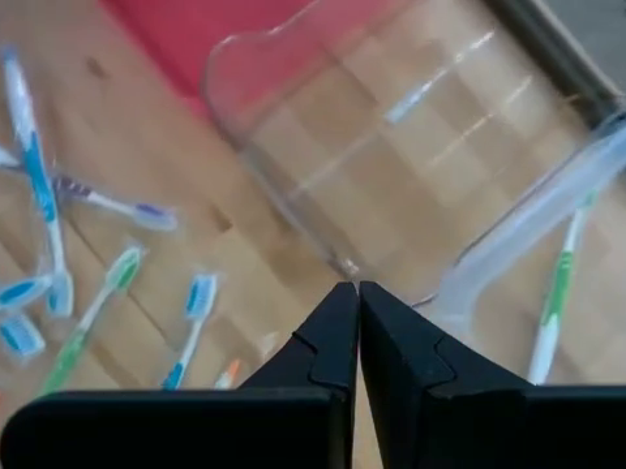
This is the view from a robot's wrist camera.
> Please estimate how far pixel (x=222, y=345) lies from pixel (x=185, y=318). [mm] Digits only.
32
> Please estimate how far pixel (x=461, y=240) lies from pixel (x=595, y=241). [mm] Digits only.
112
> Please estimate how far pixel (x=479, y=315) lies from pixel (x=539, y=119). [mm] Digits only.
165
> How far away from the viewer does pixel (x=222, y=345) sit (mm)? Digits only.
303
